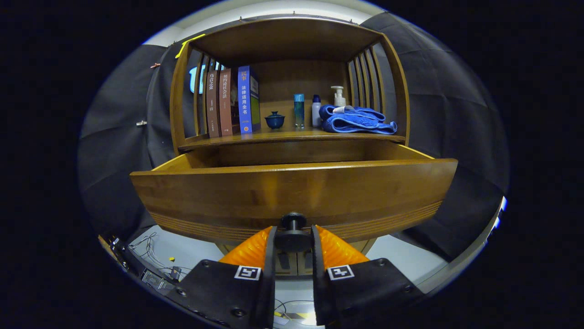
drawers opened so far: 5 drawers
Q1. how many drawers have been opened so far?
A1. 5 drawers

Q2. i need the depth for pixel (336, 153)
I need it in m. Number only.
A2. 0.414

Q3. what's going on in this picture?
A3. a gripper with orange fingers is at the knob of an open wooden drawer, below a shelf holding books, bottles and some folded blue fabric.

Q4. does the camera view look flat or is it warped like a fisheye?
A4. warped like a fisheye

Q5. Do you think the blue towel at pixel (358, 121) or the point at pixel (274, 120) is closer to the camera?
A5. blue towel

